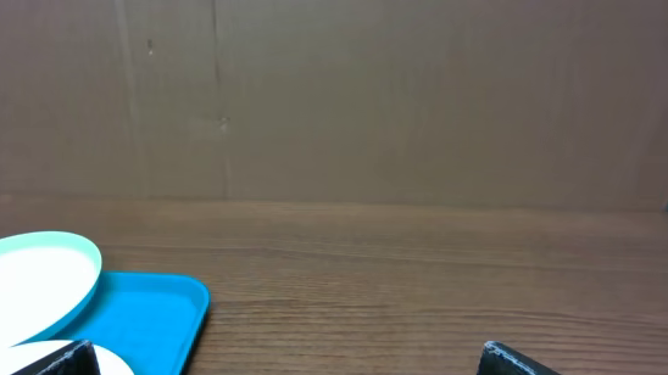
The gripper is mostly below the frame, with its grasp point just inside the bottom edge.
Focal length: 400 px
the light blue plate at 3,292 left or right of hand:
left
the light blue plate at 3,292 distance along gripper axis:
26.0 centimeters
